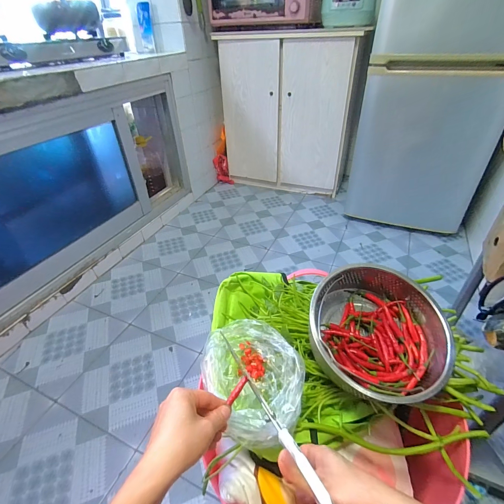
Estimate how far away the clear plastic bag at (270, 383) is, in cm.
42.6
